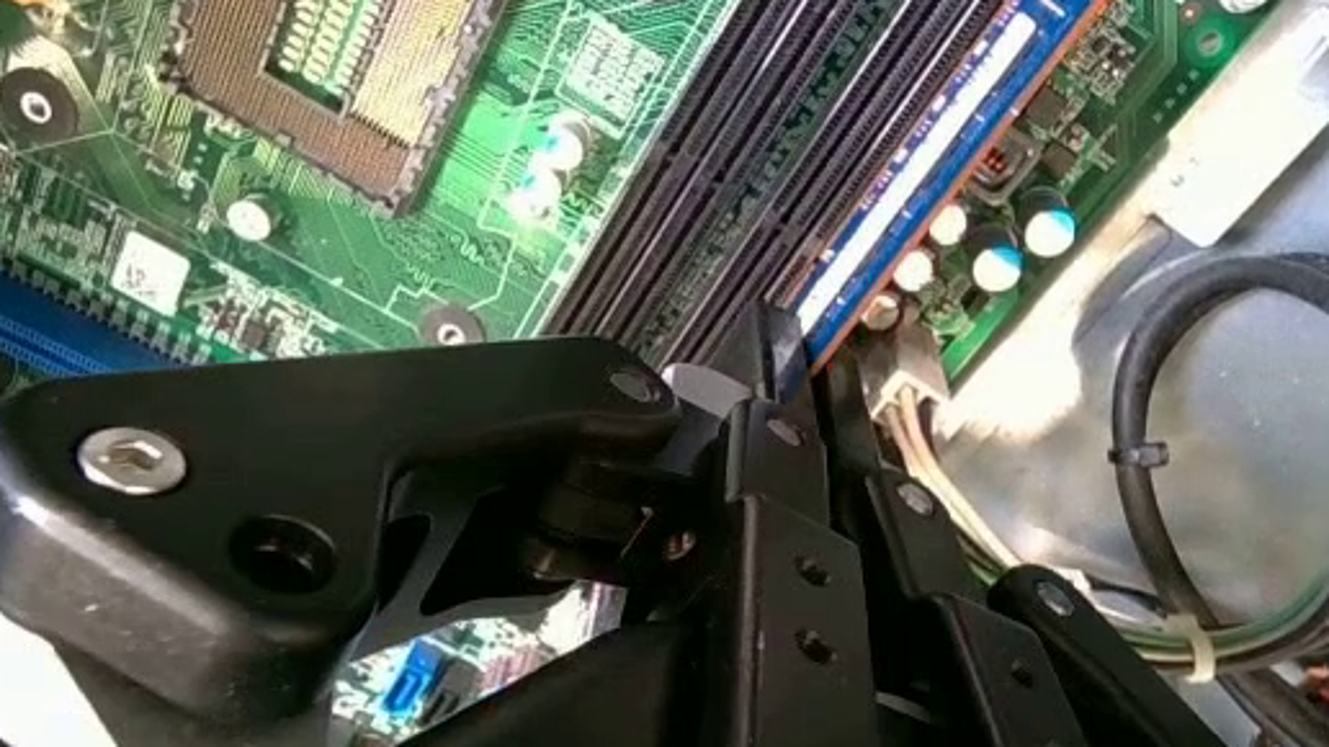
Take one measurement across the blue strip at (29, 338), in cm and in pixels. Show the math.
True size ≈ 1.3 cm
Endpoints: (18, 362), (49, 297)
Size in the image = √((49 - 18)² + (362 - 297)²) = 72 px
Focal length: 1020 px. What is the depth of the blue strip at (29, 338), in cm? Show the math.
Distance from the camera = focal length · true size / size in the image = 1020 · 1.3 / 72 = 18.4 cm
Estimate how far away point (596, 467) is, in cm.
10.5
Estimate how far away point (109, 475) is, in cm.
6.7
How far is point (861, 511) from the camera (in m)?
0.123
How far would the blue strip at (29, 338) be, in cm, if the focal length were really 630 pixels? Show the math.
Distance from the camera = focal length · true size / size in the image = 630 · 1.3 / 72 = 11.4 cm
